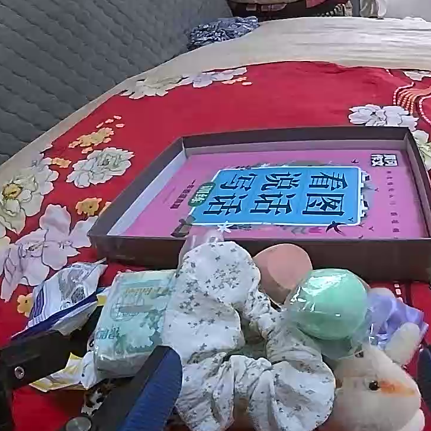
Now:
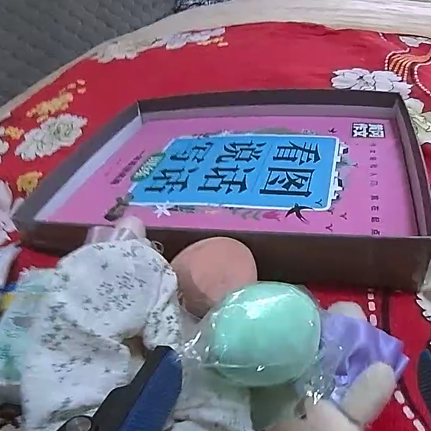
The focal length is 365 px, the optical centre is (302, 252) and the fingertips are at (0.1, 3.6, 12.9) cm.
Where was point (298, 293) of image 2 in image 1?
[352, 274]
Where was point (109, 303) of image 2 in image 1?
[223, 283]
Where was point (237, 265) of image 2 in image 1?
[299, 263]
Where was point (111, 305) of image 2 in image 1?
[224, 284]
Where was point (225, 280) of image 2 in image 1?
[291, 274]
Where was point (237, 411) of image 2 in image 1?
[314, 354]
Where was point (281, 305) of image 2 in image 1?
[343, 280]
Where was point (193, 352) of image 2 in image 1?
[282, 315]
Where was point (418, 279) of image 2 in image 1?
out of view
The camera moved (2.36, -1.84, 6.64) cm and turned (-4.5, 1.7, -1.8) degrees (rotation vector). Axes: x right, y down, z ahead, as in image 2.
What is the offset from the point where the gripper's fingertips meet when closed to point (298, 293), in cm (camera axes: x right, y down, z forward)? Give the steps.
In image 1: (352, 274)
Lens distortion: small
Corrected for the turn = (352, 274) rotated by (4.5, -1.7, 1.8) degrees = (341, 247)
Parallax in y = 247 − 293 = -46 px
Pixels from centre = 247 − 252 = -5 px
Depth = (focal length × move down − pixels from centre × move ahead) ÷ parallax = (365 × (-1.84) − (-5) × 6.64) ÷ (-46) = (-671.6 − (-33.2)) ÷ (-46) = -638.4 ÷ (-46) = 13.9 cm
Right of the camera = (x − centre x) × depth ÷ focal length = (298 − 302) × 13.9 ÷ 365 = -0.2 cm
Down from the camera = (y − centre y) × depth ÷ focal length = (293 − 252) × 13.9 ÷ 365 = 1.6 cm
From the fingertips = (right, down, depth) − fingertips = (-0.2, 1.6, 13.9) − (0.1, 3.6, 12.9) = (-0.3, -2.0, 1.0) cm
Between the fingers? maybe
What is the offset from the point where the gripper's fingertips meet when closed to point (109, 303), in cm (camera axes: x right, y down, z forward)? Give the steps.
In image 1: (223, 283)
Lens distortion: too large to triangulate
Depth ≈ 11.9 cm
Right of the camera ≈ -7.1 cm
Down from the camera ≈ 1.9 cm
From the fingertips = (right, down, depth) − fingertips = (-7.1, 1.9, 11.9) − (0.1, 3.6, 12.9) = (-7.2, -1.7, -1.0) cm
Between the fingers? no
